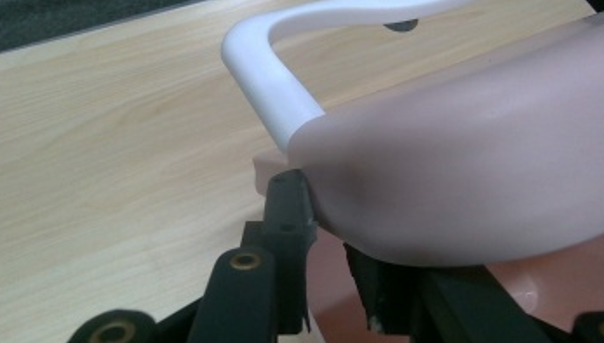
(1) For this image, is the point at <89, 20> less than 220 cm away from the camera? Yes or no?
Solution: Yes
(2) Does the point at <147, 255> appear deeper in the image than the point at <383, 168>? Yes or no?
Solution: Yes
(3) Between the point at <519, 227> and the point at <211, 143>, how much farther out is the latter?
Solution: Around 28.2 cm deeper.
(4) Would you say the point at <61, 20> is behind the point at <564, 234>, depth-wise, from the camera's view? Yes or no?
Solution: Yes
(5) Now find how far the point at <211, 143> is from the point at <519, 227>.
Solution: It's about 30.9 cm.
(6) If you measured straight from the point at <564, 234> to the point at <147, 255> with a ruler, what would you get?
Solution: Close to 29.8 cm.
